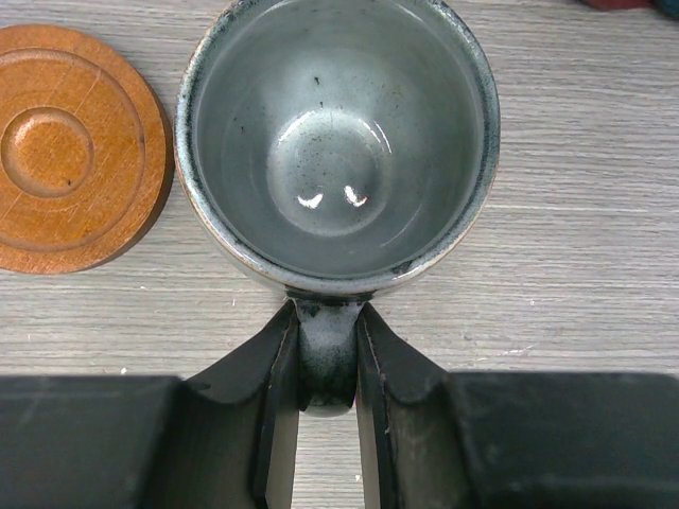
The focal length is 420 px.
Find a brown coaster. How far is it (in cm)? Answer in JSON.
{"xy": [86, 137], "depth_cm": 18.6}
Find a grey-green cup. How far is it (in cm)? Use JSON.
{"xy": [337, 122], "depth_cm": 13.1}
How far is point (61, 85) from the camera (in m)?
0.182
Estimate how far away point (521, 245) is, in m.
0.201
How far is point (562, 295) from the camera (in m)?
0.203
